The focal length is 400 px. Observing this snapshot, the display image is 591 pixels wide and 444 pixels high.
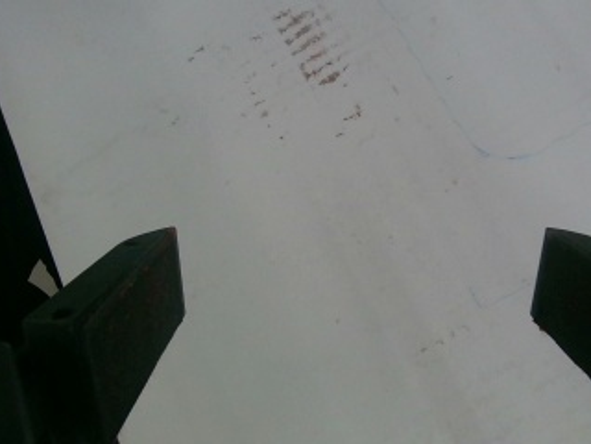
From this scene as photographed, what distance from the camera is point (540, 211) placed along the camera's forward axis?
25.2 cm

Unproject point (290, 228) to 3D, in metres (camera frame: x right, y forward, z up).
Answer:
(-0.002, 0.276, -0.004)

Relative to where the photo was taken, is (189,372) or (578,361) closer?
(578,361)

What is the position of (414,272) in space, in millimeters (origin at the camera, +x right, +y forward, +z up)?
(78, 257, -33)

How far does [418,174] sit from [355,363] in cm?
13.1

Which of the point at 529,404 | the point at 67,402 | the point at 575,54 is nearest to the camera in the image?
the point at 67,402

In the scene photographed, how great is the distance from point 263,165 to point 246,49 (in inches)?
3.69

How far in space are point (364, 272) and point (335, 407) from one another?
0.086 m

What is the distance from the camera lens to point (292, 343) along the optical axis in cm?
26.2

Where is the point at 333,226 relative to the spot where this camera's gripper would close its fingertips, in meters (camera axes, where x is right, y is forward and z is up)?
(0.011, 0.160, 0.003)

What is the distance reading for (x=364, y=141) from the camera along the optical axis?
0.914ft

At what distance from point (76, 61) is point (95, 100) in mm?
39

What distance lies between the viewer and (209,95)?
0.303 m

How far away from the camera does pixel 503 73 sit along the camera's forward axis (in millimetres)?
273

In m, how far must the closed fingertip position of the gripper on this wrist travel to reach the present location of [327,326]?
0.161

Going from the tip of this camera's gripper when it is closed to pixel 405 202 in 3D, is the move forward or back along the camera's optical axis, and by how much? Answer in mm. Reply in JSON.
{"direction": "forward", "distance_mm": 155}

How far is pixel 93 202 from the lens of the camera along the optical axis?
11.92 inches

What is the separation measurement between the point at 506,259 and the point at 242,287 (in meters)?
0.174

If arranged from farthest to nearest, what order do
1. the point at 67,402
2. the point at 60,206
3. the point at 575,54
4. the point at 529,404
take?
1. the point at 60,206
2. the point at 575,54
3. the point at 529,404
4. the point at 67,402

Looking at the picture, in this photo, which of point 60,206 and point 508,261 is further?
point 60,206

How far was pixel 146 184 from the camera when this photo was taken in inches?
11.75

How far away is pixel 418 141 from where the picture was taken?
273mm

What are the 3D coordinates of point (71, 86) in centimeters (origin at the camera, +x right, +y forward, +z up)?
(-17.5, 32.4, 10.7)

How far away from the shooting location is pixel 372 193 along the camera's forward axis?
10.68 inches

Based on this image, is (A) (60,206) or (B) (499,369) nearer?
(B) (499,369)

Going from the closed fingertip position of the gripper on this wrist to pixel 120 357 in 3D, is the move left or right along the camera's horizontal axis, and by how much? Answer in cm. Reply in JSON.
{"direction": "left", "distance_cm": 4.6}

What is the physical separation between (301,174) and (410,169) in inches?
2.95
